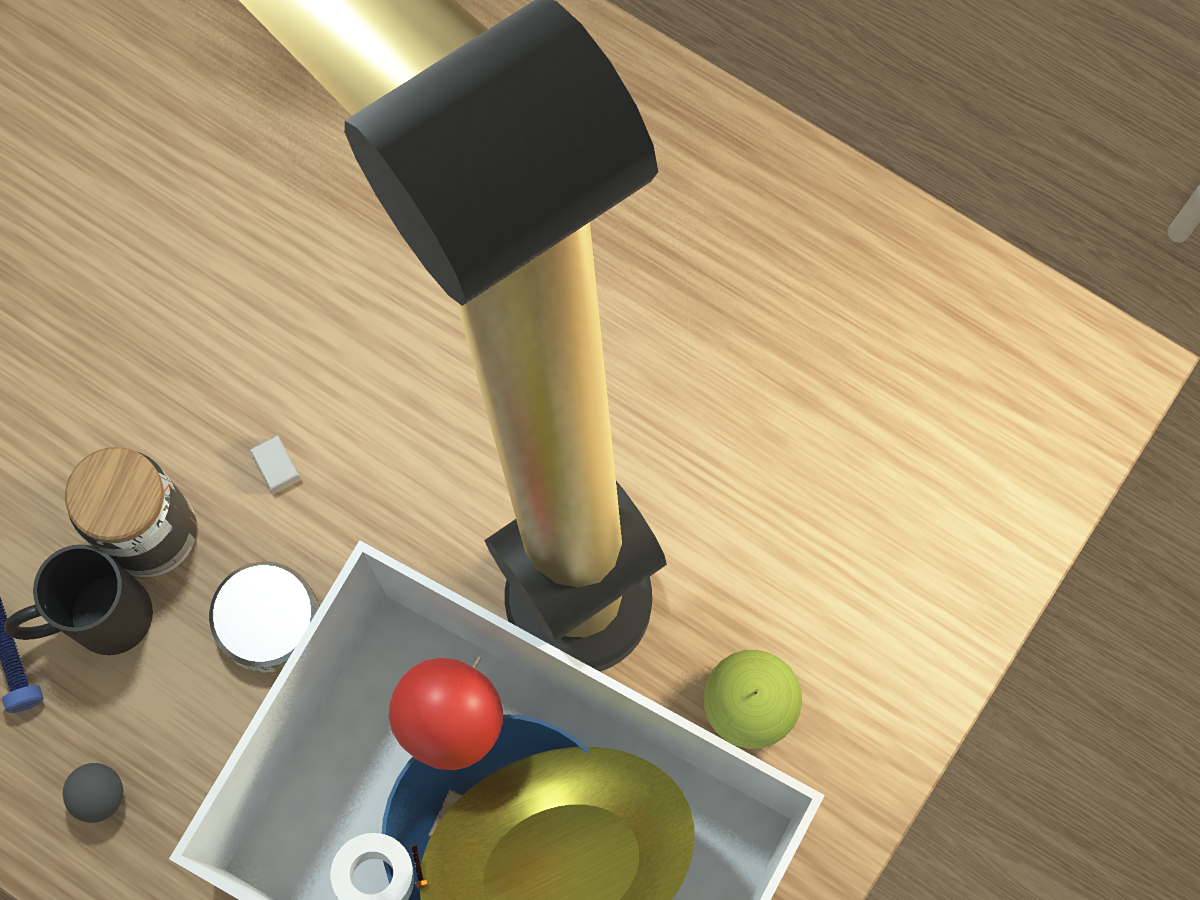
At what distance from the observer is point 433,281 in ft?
5.54

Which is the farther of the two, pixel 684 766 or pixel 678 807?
pixel 684 766

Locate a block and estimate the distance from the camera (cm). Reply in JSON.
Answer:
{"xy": [275, 464], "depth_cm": 162.9}

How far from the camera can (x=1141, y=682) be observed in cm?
243.5

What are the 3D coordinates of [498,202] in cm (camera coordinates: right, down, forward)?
(-4.0, -9.8, 79.2)

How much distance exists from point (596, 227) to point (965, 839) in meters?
1.04

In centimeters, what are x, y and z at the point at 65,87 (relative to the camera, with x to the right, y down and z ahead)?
(-46.4, -31.5, 173.8)

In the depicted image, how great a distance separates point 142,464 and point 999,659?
0.69 meters

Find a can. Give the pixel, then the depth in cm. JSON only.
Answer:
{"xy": [261, 615], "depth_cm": 157.9}

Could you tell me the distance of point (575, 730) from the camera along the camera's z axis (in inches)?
62.47

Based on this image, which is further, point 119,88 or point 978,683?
point 119,88

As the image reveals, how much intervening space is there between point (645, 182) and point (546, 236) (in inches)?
2.05

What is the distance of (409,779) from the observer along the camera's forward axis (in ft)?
5.00

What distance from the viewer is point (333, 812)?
1570 millimetres

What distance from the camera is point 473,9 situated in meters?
1.76

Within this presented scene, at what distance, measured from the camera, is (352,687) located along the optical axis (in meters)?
1.60

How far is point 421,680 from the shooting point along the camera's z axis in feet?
4.75

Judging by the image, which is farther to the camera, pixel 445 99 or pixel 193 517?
pixel 193 517

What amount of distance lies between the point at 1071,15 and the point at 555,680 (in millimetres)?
1510
